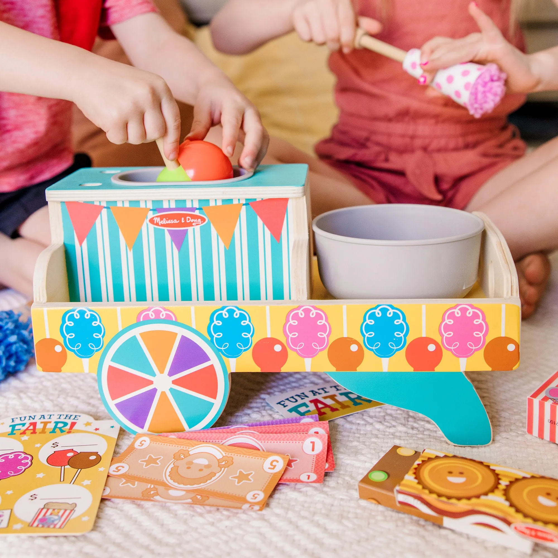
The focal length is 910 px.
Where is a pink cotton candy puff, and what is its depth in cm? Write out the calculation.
Pixel: (486, 90)
Edges: (474, 117), (497, 67)
Apparent size = √((497 - 474)² + (117 - 67)²) = 55 px
Physical size ≈ 4.9 cm
Distance = focal length · physical size / apparent size = 910 · 4.9 / 55 = 81.1 cm
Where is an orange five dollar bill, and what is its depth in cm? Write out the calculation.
Pixel: (201, 467)
Edges: (115, 457), (279, 477)
Apparent size = √((279 - 115)² + (477 - 457)²) = 165 px
Physical size ≈ 11.1 cm
Distance = focal length · physical size / apparent size = 910 · 11.1 / 165 = 61.2 cm
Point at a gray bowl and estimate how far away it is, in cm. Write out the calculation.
Pixel: (397, 250)
Edges: (317, 250), (479, 252)
Apparent size = √((479 - 317)² + (252 - 250)²) = 162 px
Physical size ≈ 11.6 cm
Distance = focal length · physical size / apparent size = 910 · 11.6 / 162 = 65.2 cm
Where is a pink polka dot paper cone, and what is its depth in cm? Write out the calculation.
Pixel: (464, 83)
Edges: (403, 62), (503, 95)
Apparent size = √((503 - 403)² + (95 - 62)²) = 105 px
Physical size ≈ 9.5 cm
Distance = focal length · physical size / apparent size = 910 · 9.5 / 105 = 82.3 cm
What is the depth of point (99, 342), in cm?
64.7
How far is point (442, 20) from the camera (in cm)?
94.0
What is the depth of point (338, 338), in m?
0.64
